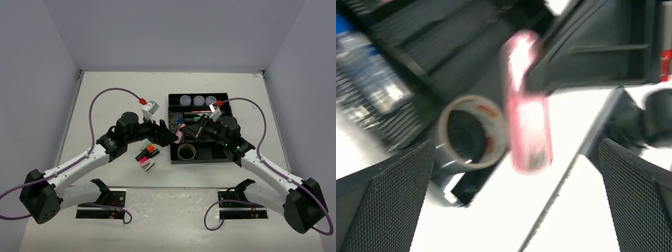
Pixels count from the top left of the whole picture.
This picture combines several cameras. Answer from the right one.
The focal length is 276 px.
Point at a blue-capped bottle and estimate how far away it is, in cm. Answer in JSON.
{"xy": [362, 61], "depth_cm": 27.6}
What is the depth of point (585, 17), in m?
0.16
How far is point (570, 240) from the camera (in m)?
0.40
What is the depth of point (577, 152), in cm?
46.1
